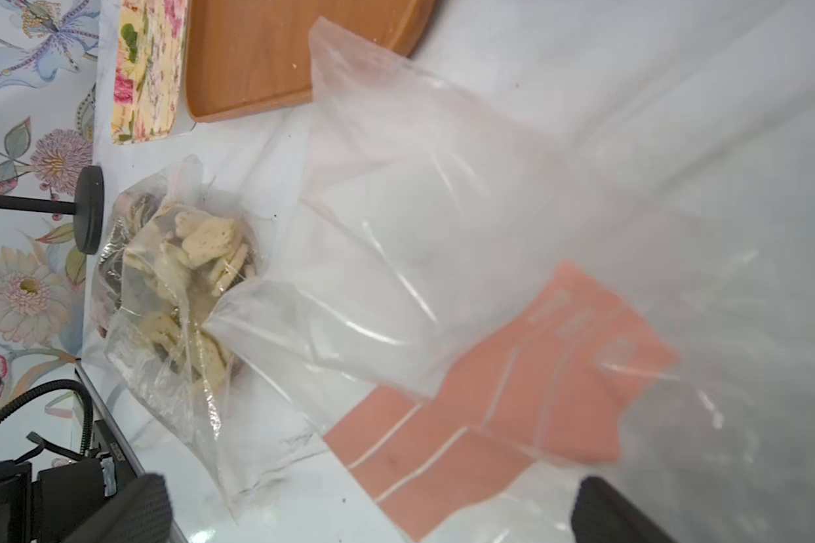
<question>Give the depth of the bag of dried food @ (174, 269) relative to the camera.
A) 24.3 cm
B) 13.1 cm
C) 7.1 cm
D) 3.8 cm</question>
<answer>A)</answer>
